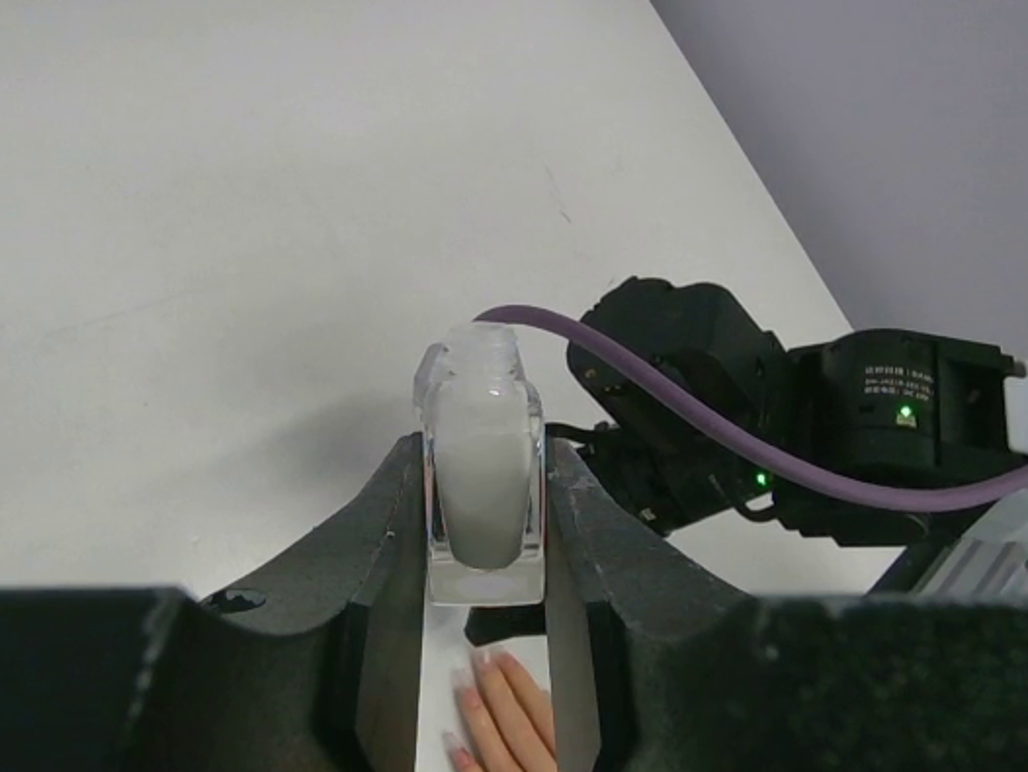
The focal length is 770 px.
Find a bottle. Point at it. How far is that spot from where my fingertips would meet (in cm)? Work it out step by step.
Where the fingertips would meet: pixel (487, 452), depth: about 14.9 cm
Bottle: pixel (477, 401), depth: about 12.3 cm
Forward = object depth - fingertip depth = 12.3 - 14.9 = -2.6 cm
Right of the fingertips: about -0.1 cm
Down from the fingertips: about -1.1 cm
Distance = sqrt(forward^2 + right^2 + down^2) = sqrt((-2.6)^2 + (-0.1)^2 + (-1.1)^2) = 2.8 cm
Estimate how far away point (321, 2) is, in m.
0.605
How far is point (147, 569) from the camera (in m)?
0.404
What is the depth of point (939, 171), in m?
0.740
